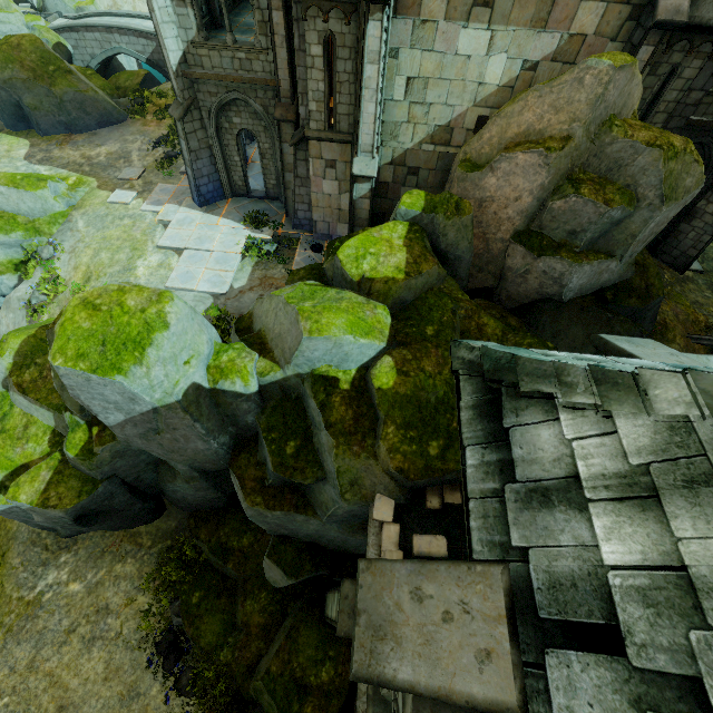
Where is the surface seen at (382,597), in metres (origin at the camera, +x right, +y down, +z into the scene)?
(0.19, 1.74, 2.58)

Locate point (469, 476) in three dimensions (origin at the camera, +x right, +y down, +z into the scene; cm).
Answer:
(87, 92, 275)

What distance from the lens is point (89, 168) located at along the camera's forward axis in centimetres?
1830

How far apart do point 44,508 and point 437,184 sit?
1464 centimetres

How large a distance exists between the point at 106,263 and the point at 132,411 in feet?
35.3

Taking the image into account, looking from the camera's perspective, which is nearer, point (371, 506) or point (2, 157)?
point (371, 506)

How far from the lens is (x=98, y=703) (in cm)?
970

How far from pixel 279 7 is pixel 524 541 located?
15.1m

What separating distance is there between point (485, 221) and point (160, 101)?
22.7 m

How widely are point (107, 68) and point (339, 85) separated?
3761 centimetres

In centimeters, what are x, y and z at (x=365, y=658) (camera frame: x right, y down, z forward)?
(6, 206, 243)

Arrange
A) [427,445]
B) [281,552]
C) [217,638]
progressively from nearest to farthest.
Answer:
[427,445]
[281,552]
[217,638]

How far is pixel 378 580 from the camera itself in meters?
2.65

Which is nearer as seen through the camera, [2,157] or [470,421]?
[470,421]

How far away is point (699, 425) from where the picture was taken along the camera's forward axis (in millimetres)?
1914

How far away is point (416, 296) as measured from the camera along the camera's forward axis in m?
8.99

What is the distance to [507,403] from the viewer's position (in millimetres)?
2830

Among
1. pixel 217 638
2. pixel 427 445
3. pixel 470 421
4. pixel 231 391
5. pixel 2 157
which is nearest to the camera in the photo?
pixel 470 421

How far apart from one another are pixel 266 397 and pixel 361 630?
603 centimetres

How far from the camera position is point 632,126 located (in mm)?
8930

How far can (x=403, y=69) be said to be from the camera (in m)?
10.3

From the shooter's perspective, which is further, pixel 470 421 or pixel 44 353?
pixel 44 353

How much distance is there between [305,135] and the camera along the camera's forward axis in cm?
1188
